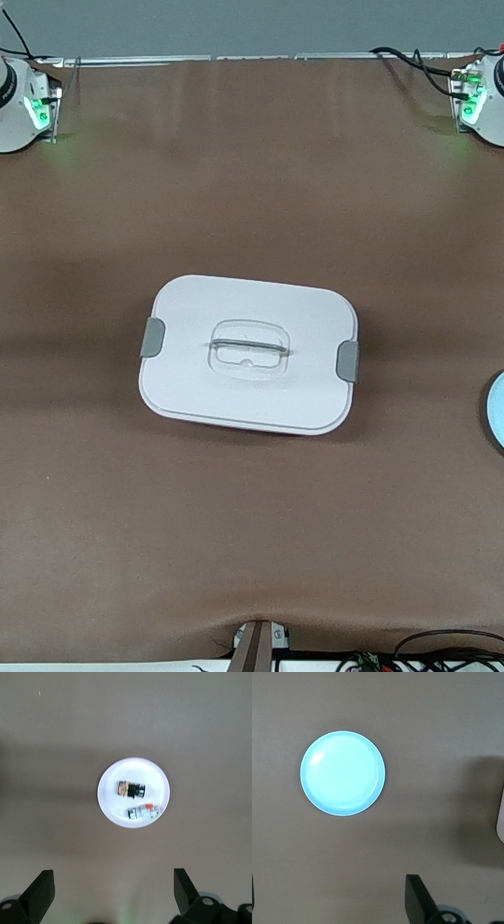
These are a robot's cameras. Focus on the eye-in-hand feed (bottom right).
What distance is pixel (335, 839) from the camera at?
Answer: 0.593 m
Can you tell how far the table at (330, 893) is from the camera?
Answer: 0.605 m
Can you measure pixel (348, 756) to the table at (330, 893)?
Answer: 0.321 m
